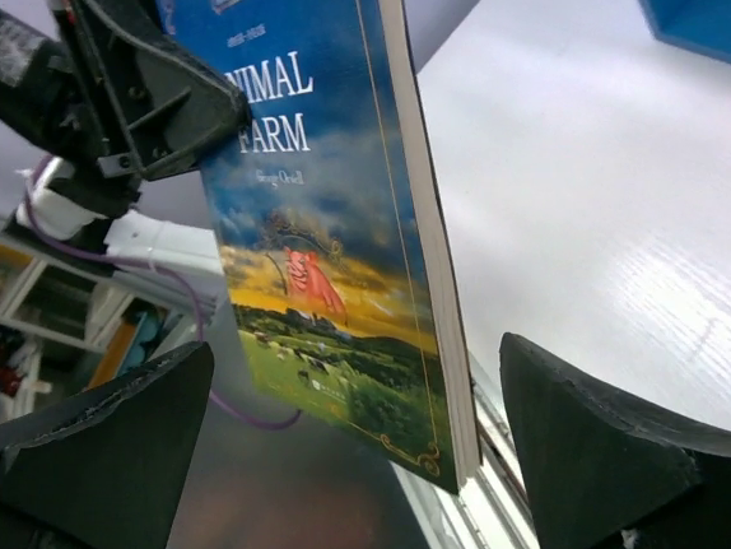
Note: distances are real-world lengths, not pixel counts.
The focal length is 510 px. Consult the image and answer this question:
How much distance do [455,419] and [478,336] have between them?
12.28 inches

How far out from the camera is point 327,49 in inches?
6.06

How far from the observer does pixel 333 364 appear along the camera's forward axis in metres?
0.216

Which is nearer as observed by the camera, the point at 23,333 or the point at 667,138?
the point at 667,138

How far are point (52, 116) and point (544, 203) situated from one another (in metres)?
0.404

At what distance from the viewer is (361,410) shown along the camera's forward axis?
0.213 metres

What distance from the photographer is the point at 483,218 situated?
530 mm

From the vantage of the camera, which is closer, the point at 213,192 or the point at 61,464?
the point at 61,464

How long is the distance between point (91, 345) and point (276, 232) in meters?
3.289

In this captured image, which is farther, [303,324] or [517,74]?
[517,74]

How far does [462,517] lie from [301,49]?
0.387 m

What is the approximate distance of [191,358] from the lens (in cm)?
13.2

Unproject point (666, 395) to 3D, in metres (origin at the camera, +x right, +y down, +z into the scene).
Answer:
(0.213, 0.086, 0.349)

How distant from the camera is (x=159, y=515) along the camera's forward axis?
0.364 feet

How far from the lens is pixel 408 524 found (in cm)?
44.6

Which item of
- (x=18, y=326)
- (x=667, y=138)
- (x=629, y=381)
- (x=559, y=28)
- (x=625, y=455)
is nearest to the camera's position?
(x=625, y=455)

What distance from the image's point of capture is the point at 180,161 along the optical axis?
23.8cm

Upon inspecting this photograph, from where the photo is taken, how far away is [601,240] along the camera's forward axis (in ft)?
1.410

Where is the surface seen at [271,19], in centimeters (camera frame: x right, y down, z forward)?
(-3.1, -8.4, 16.7)

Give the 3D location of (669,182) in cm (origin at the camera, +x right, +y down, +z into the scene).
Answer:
(25.0, -7.6, 40.9)

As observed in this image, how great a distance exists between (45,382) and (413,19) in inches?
130.19

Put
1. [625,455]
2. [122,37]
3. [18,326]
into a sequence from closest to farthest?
[625,455] < [122,37] < [18,326]

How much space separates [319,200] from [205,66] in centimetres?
7.9
